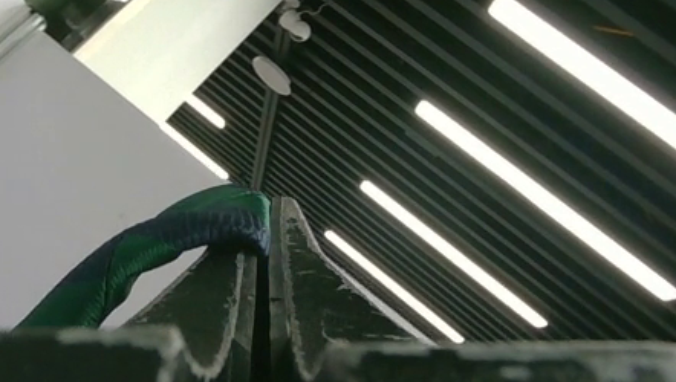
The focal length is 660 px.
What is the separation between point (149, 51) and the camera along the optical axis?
1524mm

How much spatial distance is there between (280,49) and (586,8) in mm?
1227

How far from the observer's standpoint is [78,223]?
0.817 m

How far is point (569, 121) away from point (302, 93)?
3.724ft

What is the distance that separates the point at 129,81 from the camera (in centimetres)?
155.7

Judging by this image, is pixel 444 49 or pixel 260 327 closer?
pixel 260 327

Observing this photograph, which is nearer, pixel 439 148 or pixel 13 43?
pixel 13 43

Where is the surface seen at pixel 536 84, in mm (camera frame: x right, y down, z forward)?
(589, -322, 2025)

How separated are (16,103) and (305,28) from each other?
1.582 meters

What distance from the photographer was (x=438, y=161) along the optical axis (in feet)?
8.769

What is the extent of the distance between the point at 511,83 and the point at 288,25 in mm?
780

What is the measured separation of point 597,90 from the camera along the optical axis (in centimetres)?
187.9

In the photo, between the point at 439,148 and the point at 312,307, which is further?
the point at 439,148

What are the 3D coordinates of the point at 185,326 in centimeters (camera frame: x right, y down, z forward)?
(-1.9, 1.6, 8.0)

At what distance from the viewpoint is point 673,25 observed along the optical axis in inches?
65.59

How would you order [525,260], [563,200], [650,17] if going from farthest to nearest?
[525,260] > [563,200] > [650,17]

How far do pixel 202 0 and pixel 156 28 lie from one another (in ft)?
0.588

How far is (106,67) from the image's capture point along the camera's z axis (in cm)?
139.4

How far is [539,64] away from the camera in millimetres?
2032

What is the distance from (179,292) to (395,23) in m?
2.134

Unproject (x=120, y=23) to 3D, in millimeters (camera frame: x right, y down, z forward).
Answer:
(-449, -344, 1302)

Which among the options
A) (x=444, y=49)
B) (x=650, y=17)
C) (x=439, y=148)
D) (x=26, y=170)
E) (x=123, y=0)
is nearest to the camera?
(x=26, y=170)

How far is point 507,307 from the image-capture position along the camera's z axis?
10.607 feet
